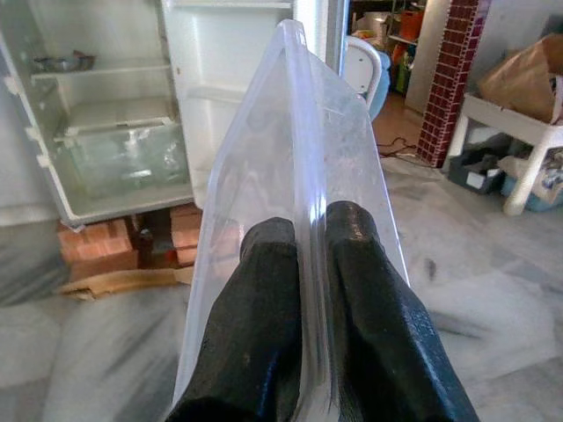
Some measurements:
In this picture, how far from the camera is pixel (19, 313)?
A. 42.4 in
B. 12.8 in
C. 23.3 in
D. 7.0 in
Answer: A.
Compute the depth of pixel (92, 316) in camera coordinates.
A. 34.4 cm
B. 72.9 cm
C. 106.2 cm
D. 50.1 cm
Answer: C.
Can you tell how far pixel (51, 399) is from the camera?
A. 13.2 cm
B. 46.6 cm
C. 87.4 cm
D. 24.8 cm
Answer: C.
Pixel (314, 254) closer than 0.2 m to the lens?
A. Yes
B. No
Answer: A.
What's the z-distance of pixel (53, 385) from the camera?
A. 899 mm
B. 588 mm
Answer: A.
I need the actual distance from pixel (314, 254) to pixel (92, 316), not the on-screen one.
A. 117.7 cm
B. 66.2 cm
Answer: A.
